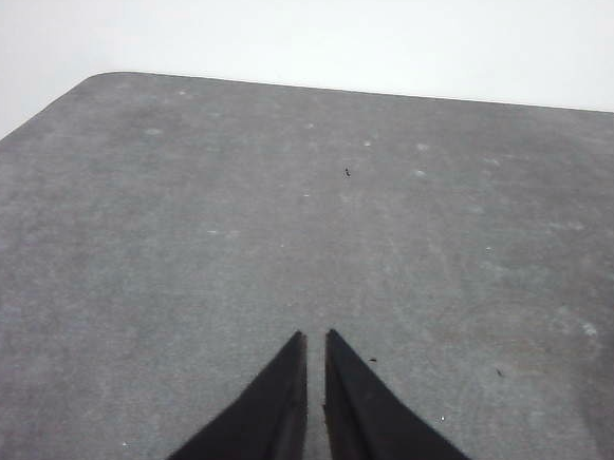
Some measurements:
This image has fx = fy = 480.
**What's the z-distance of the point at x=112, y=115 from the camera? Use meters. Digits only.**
0.557

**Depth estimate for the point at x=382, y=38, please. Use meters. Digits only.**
0.673

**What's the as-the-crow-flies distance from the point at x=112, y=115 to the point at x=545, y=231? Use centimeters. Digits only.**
47.1

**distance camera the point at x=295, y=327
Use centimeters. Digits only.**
29.2

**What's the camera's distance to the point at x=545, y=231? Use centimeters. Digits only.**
41.2

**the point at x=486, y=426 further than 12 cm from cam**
yes

